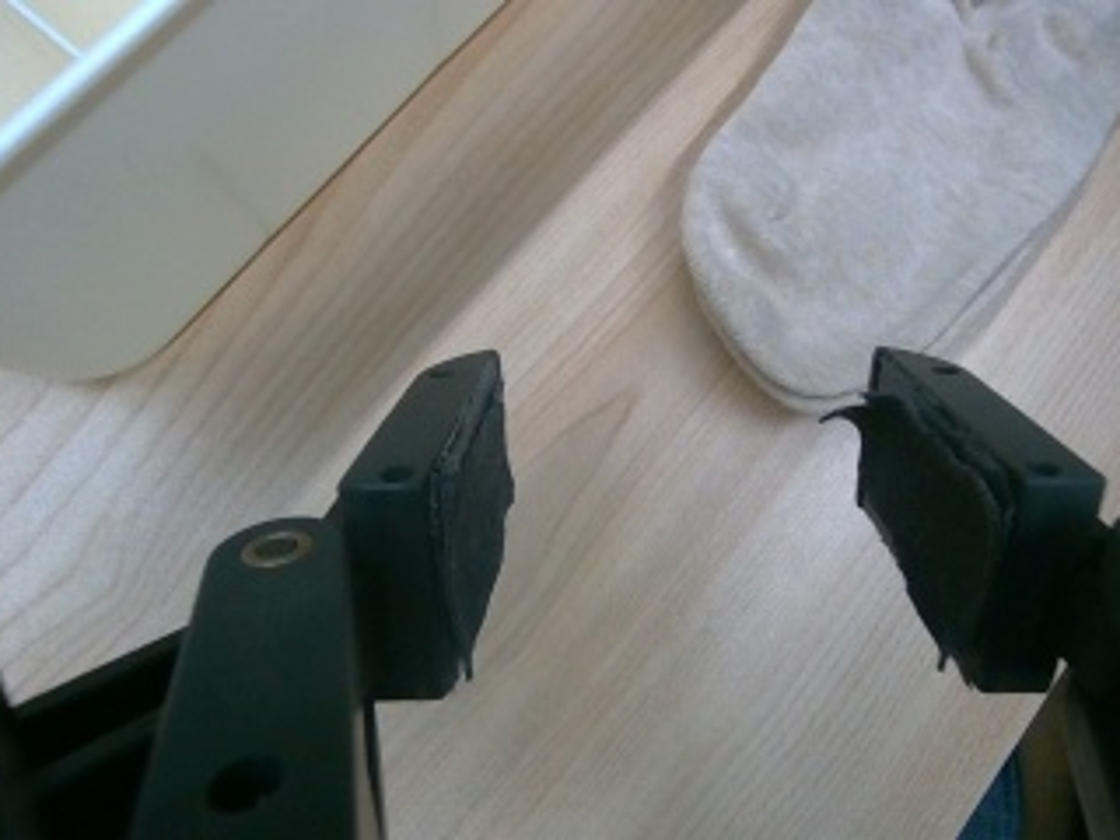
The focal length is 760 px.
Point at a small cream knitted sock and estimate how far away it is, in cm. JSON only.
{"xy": [897, 159], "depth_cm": 19.4}
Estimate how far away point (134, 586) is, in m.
0.162
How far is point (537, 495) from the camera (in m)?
0.176
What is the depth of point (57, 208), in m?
0.111
